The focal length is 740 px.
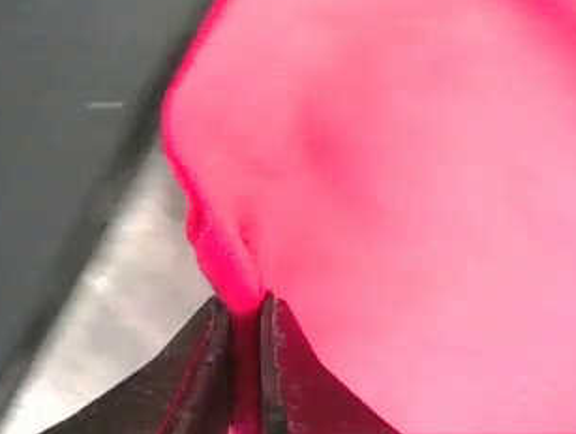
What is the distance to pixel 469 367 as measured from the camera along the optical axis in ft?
0.62

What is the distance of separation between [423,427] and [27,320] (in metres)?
0.11

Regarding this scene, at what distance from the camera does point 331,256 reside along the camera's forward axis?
0.577ft

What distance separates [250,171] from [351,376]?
60mm

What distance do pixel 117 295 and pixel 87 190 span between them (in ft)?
0.09

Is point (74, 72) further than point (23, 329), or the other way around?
point (23, 329)

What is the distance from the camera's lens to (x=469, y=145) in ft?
0.55

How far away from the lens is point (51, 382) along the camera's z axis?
0.19 meters

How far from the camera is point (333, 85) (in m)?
0.16

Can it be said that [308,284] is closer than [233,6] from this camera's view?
No

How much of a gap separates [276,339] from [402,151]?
0.06 m

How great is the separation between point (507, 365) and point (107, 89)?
120mm

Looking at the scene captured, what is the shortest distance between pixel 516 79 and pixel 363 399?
0.313 feet

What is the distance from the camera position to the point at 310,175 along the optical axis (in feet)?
0.55

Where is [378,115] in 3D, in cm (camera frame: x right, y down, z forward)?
(2.0, -2.2, 16.3)

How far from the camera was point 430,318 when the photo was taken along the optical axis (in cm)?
18.4

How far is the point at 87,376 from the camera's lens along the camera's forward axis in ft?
0.63

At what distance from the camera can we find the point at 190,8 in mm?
153

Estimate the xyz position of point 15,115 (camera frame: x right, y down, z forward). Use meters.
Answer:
(-0.060, -0.022, 0.160)

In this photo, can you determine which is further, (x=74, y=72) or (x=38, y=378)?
(x=38, y=378)

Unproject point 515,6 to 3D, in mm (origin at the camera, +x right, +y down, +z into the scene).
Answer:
(47, -44, 154)
